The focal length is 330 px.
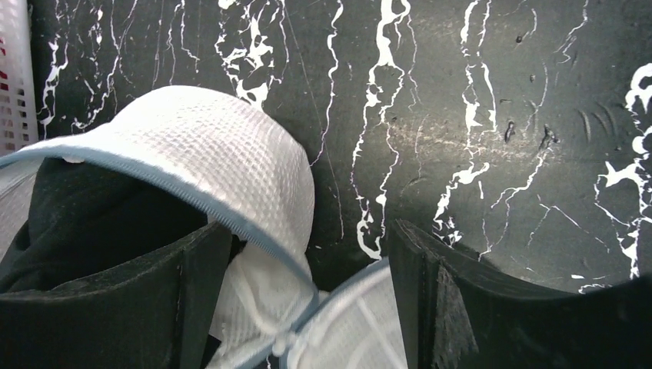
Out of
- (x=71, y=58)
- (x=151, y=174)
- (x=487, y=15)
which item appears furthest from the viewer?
(x=71, y=58)

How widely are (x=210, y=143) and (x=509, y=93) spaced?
17.9 centimetres

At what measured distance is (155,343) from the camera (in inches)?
3.17

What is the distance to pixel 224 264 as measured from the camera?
14.0 centimetres

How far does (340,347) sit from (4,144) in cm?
32.1

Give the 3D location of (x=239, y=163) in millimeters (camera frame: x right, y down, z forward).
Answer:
(-36, -10, 139)

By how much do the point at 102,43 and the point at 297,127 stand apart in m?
0.208

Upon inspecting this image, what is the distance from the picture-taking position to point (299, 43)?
9.61 inches

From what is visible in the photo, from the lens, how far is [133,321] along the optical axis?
0.071m

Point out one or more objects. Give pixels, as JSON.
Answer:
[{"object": "bra", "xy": [92, 222]}]

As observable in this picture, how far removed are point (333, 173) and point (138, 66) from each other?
0.200 metres

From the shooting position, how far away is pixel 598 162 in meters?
0.191

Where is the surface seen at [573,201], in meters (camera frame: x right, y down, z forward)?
(0.146, 0.008, 0.195)

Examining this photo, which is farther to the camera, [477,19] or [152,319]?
[477,19]

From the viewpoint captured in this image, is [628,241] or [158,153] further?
[628,241]

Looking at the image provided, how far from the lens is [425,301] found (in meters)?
0.099

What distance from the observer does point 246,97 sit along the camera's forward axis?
0.843ft

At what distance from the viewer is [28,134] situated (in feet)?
0.995
